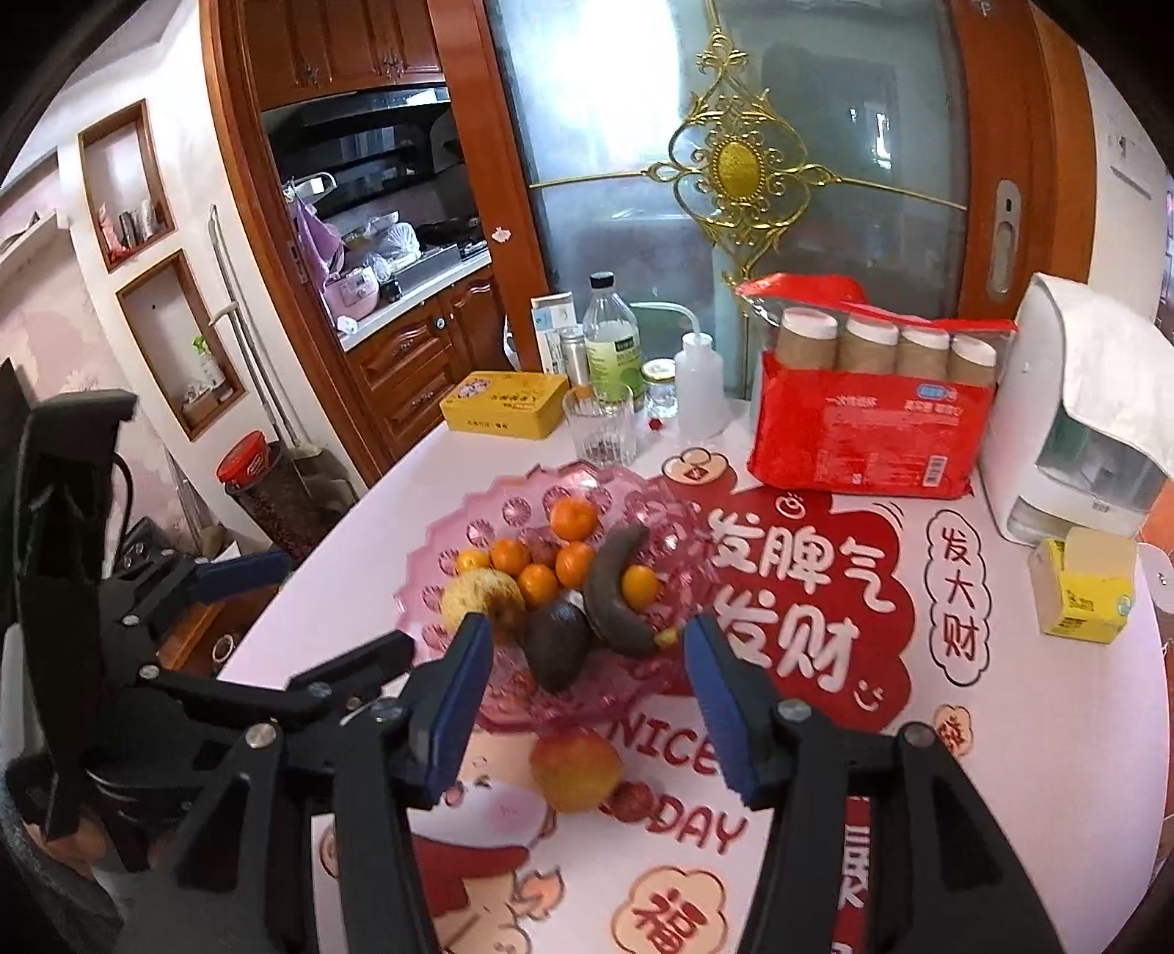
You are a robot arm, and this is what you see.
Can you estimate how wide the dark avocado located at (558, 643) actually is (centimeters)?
I'd estimate 6 cm.

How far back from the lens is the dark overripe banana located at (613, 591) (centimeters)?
It's roughly 36 cm from the lens.

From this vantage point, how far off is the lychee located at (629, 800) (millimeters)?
Roughly 265 mm.

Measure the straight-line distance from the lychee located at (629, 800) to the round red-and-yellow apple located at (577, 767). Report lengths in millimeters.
Estimated: 52 mm.

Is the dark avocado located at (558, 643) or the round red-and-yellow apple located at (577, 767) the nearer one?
The closer one is the round red-and-yellow apple.

